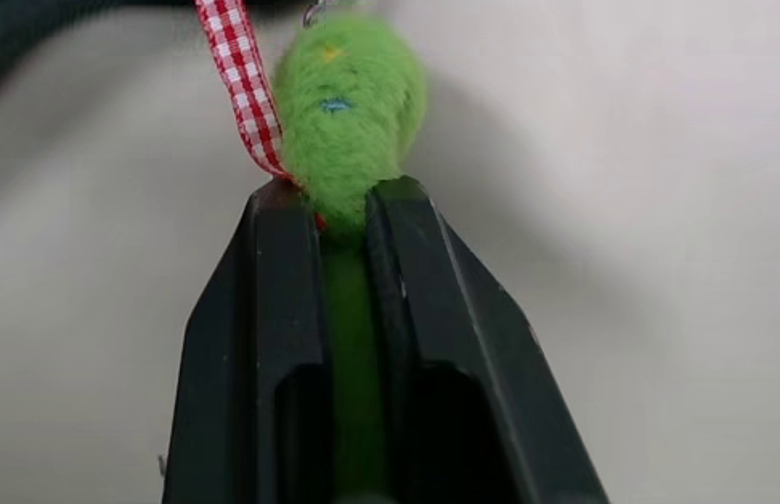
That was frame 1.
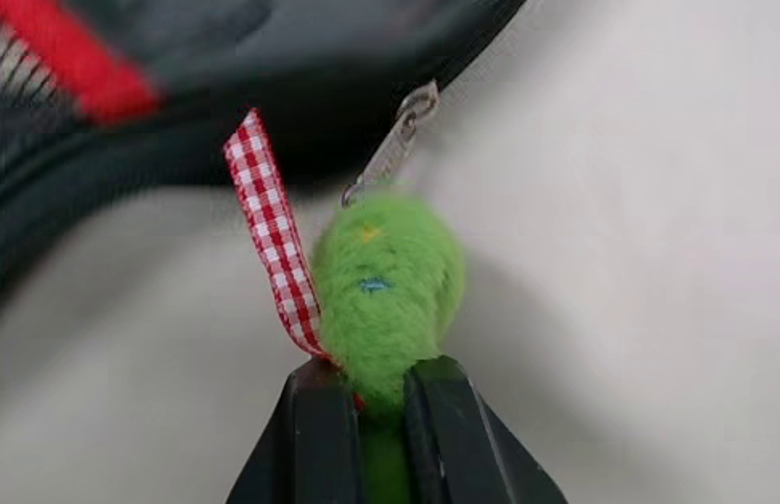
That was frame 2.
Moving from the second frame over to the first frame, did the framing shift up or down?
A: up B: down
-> B
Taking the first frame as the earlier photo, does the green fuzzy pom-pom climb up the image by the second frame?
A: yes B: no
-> B
